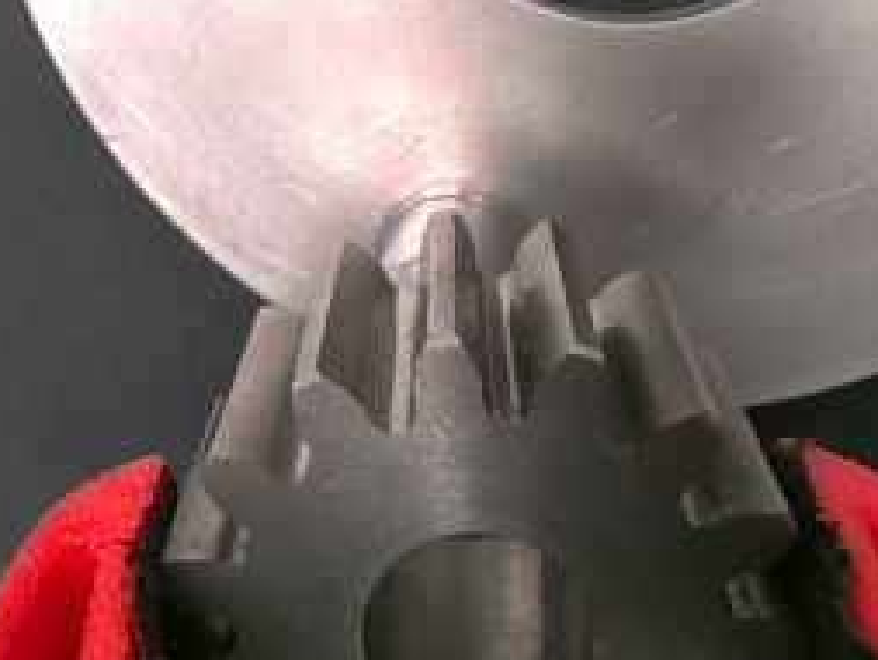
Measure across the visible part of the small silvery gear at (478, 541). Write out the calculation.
Physical size ≈ 3.8 cm
Opposite edges: (173, 522), (769, 560)
Size in pixels = √((769 - 173)² + (560 - 522)²) = 597 px
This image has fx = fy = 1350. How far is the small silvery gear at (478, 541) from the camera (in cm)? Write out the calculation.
Depth = focal length × physical size / size in pixels = 1350 × 3.8 / 597 = 8.6 cm
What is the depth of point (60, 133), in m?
0.155
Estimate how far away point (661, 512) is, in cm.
8.3
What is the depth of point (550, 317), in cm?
8.9
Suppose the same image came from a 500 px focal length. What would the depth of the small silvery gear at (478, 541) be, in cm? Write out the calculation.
Depth = focal length × physical size / size in pixels = 500 × 3.8 / 597 = 3.2 cm
